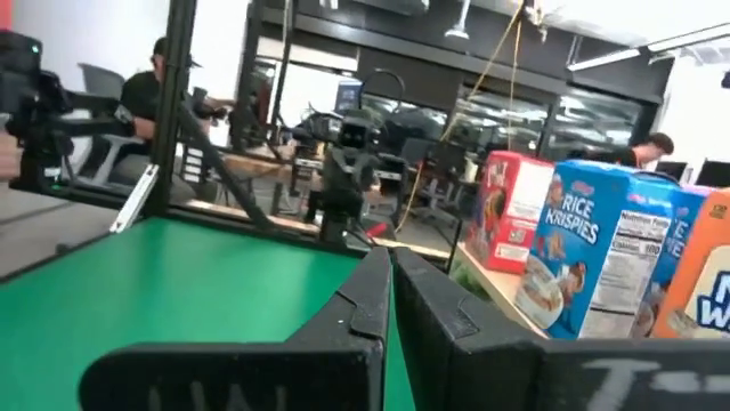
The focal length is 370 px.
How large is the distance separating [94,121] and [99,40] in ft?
11.428

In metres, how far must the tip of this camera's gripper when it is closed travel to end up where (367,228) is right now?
0.720

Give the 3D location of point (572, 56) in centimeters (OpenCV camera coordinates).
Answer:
(228.7, -163.5, 406.8)

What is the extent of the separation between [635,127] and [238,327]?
5064 mm

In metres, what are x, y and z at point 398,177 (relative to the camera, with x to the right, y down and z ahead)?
(0.056, -0.045, 0.616)

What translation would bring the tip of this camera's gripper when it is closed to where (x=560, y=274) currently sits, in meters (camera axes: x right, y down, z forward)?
(0.126, 0.030, 0.149)

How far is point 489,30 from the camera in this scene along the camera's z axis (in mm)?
4022

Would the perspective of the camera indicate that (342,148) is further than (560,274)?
Yes

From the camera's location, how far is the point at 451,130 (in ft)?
13.963

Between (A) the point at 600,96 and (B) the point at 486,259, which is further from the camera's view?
(A) the point at 600,96

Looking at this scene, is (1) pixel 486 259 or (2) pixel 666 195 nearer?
(2) pixel 666 195

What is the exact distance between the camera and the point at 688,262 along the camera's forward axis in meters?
0.170

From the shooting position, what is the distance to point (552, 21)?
388.4cm

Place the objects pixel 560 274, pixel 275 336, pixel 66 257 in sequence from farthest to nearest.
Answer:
1. pixel 66 257
2. pixel 275 336
3. pixel 560 274

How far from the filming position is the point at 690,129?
3.845 metres

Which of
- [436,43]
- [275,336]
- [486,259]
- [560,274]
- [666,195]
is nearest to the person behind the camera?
[666,195]

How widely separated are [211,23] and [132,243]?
3.747 meters

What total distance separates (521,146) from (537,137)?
0.201 metres

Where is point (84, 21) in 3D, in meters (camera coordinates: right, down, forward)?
(-2.487, -1.633, 3.275)

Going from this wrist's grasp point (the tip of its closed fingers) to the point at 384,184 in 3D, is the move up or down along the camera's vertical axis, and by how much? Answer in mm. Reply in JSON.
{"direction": "up", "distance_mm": 53}

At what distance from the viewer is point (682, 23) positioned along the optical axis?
136.25 inches

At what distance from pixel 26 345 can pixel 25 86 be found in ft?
1.830

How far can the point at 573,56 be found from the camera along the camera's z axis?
13.395 ft

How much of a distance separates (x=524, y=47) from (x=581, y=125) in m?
1.098

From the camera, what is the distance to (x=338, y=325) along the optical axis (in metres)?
0.062

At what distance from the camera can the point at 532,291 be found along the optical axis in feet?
0.940

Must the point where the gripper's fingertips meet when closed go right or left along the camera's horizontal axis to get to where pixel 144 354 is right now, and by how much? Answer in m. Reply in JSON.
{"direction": "left", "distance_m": 0.031}
